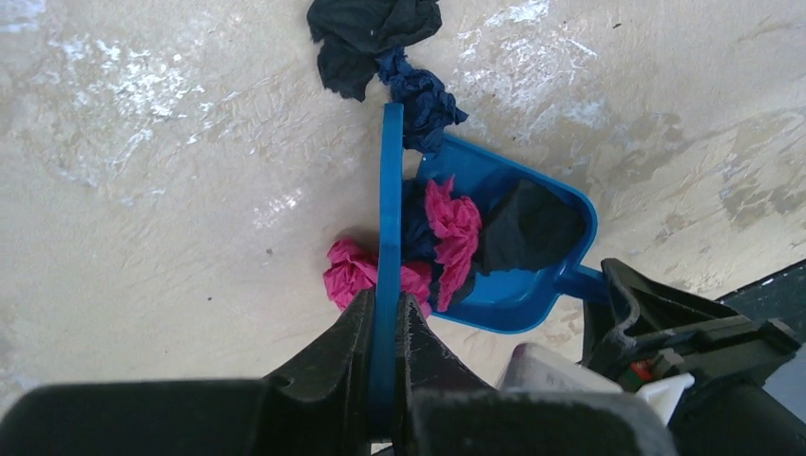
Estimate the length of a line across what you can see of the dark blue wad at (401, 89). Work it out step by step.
Real size ≈ 5.1 cm
Edges: (376, 59), (441, 136)
Size in the image = √((441 − 376)² + (136 − 59)²) = 101 px
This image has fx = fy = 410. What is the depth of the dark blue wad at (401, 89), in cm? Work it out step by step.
Depth = focal length × real size / size in the image = 410 × 5.1 / 101 = 20.7 cm
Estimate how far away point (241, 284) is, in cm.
27.0
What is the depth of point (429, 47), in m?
0.209
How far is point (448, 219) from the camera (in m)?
0.231
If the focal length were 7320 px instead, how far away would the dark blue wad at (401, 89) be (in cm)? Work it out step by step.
Depth = focal length × real size / size in the image = 7320 × 5.1 / 101 = 369.6 cm
